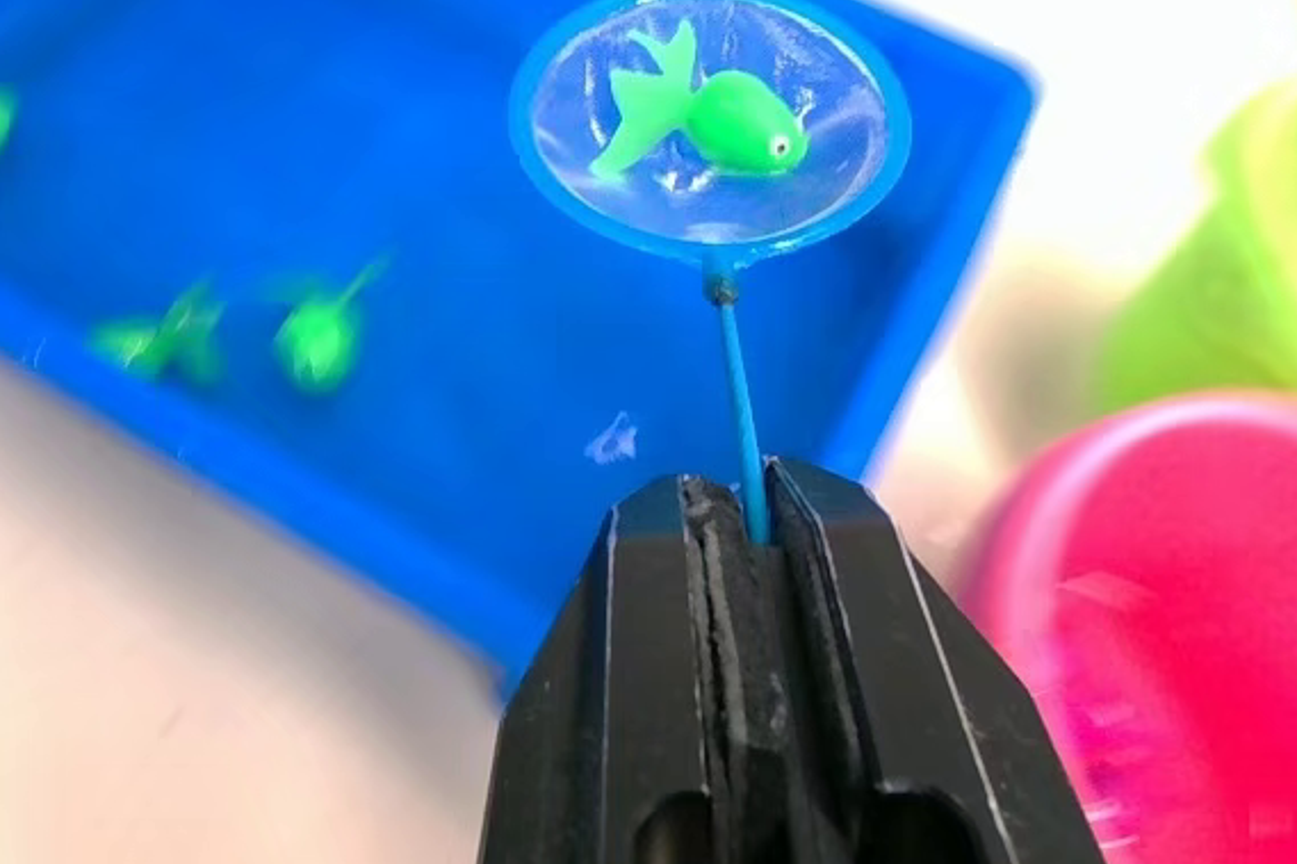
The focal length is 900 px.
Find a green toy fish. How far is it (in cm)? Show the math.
Position in the image: (317, 336)
Edges: (294, 310), (359, 330)
Size in the image = sqrt((359 - 294)**2 + (330 - 310)**2) = 68 px
Real size ~ 1.7 cm
Depth = focal length * real size / size in the image = 900 * 1.7 / 68 = 22.5 cm
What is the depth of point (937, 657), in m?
0.06
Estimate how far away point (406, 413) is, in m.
0.23
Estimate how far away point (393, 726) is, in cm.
20.6
